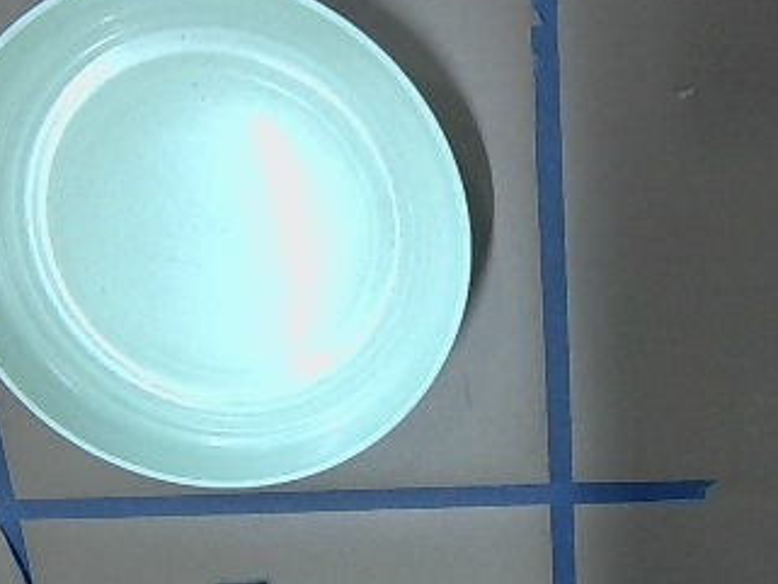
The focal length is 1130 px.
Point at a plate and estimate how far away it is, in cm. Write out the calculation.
Pixel: (202, 212)
Opposite edges: (8, 33), (396, 420)
Apparent span = sqrt((396 - 8)^2 + (420 - 33)^2) = 548 px
True span ≈ 19.6 cm
Depth = focal length * true span / apparent span = 1130 * 19.6 / 548 = 40.4 cm
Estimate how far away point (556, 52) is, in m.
0.415
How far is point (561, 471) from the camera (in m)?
0.474
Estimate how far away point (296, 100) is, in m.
0.416
